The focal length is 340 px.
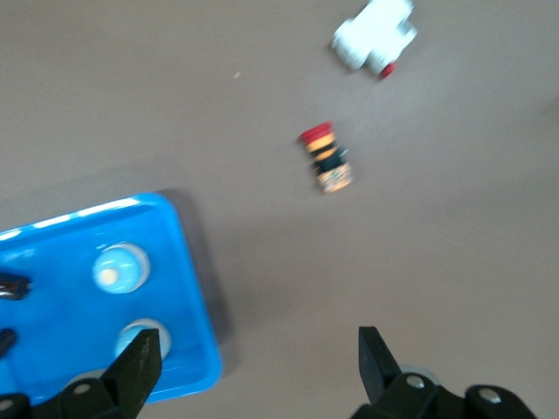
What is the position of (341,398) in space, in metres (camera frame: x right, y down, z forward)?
(0.082, 0.255, 0.455)

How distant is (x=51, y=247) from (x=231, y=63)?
0.336 meters

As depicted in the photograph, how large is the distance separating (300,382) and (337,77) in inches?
15.72

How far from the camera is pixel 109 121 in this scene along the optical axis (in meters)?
0.425

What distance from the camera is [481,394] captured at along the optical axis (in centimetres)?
9.6

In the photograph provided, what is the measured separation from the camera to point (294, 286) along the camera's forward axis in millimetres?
439

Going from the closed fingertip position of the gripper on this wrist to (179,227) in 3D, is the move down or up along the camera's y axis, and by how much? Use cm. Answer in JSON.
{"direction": "up", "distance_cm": 4.0}

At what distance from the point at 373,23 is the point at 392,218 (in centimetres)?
22.5

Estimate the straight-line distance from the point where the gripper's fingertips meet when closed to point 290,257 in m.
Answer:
0.272

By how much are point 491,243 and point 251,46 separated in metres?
0.384

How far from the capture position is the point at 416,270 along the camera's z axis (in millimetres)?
429

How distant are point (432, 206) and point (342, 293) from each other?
15.8cm

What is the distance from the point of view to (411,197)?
0.418 metres

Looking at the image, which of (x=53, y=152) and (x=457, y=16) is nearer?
(x=457, y=16)

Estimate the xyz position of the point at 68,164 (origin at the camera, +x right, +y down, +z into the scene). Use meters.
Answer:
(-0.275, -0.060, 0.434)

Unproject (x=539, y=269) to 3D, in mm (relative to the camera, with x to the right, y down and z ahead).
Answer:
(325, 74, 421)

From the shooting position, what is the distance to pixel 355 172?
0.418 meters

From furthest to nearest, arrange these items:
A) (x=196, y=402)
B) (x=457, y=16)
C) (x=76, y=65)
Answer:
(x=196, y=402) → (x=76, y=65) → (x=457, y=16)

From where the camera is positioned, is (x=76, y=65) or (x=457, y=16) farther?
(x=76, y=65)

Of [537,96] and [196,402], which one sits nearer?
[537,96]

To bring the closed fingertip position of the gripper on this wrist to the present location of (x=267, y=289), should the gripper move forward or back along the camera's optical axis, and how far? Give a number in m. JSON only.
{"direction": "forward", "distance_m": 0.278}

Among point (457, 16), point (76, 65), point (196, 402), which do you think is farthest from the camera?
point (196, 402)

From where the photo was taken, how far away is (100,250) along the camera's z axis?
0.444 metres

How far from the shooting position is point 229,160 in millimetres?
424

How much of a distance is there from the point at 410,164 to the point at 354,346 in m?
0.247

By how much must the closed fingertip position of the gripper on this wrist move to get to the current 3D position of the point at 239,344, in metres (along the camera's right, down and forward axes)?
(-0.045, 0.120, 0.289)

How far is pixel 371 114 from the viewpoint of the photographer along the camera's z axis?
16.11 inches
